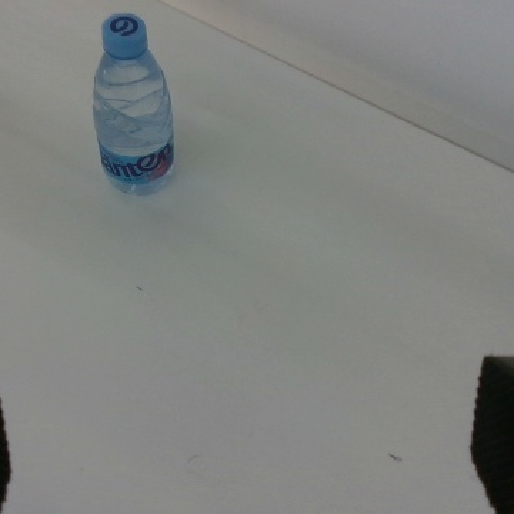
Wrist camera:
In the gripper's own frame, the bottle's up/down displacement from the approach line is 1.1 cm up.
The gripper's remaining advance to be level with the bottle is 41.7 cm.
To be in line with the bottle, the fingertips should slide 6.8 cm left.
